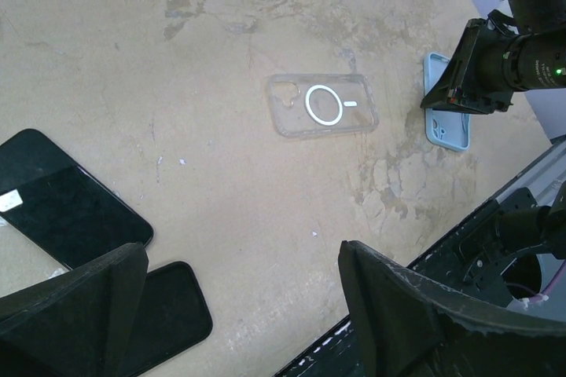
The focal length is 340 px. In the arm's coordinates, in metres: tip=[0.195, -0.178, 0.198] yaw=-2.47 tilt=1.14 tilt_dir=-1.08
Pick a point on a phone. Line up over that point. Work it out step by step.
Phone: at (30, 182)
Spot straight below the gripper: (181, 268)
Error right in the image ≈ -0.132 m
Error up in the image ≈ 0.068 m
Image right, in the arm's axes = (cos(yaw), sin(yaw)) = (cos(-2.47), sin(-2.47)) = (-0.783, -0.622)
Image up, in the arm's axes = (-sin(yaw), cos(yaw)) = (0.622, -0.783)
Move = error right · image right + error up · image up = -0.132 · (-0.783, -0.622) + 0.068 · (0.622, -0.783) = (0.146, 0.029) m
Target = tip + move = (0.195, -0.178) + (0.146, 0.029) = (0.341, -0.149) m
Distance to move = √(0.146² + 0.029²) = 0.149 m
Lined up before moving (within 0.02 m)? 0.149 ≥ 0.02, so no
